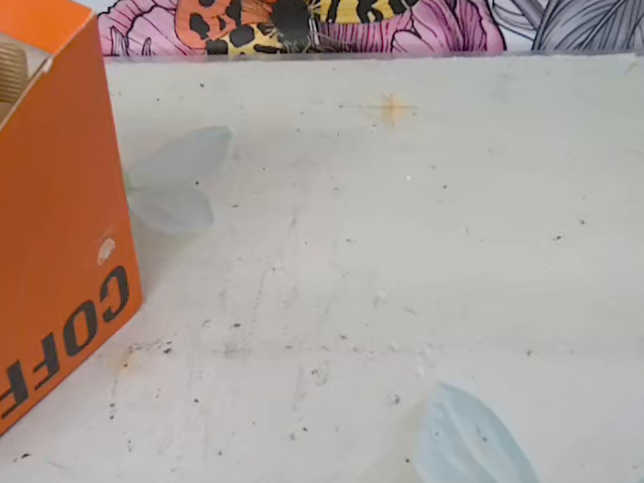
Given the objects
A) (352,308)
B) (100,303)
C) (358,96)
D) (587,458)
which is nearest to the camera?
(587,458)

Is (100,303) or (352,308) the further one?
(352,308)

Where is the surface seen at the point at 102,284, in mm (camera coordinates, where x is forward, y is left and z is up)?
(237, 77, -15)

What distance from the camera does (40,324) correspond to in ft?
0.70

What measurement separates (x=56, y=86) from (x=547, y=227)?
21.0 centimetres

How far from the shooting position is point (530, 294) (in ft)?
0.89

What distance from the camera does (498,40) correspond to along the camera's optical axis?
0.45 meters

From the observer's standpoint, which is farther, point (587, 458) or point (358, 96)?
point (358, 96)

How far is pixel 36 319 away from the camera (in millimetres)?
211

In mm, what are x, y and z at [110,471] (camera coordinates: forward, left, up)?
(216, 69, -71)

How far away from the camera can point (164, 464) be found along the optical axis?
0.712 feet

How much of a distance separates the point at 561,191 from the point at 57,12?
0.744ft

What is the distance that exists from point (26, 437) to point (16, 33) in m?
0.12

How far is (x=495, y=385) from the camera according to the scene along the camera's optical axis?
23.8 centimetres

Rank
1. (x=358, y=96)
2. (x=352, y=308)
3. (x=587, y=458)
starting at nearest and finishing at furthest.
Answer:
1. (x=587, y=458)
2. (x=352, y=308)
3. (x=358, y=96)

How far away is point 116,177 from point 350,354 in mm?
101

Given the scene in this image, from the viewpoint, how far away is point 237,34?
0.45 m

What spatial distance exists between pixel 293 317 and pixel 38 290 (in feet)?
0.32

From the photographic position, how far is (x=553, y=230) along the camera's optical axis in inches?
11.80

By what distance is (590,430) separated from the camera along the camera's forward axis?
0.737ft

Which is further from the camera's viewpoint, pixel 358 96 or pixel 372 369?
pixel 358 96

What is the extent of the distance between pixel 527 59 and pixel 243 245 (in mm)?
216

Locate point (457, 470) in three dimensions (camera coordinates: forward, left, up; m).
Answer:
(0.215, -0.044, -0.071)
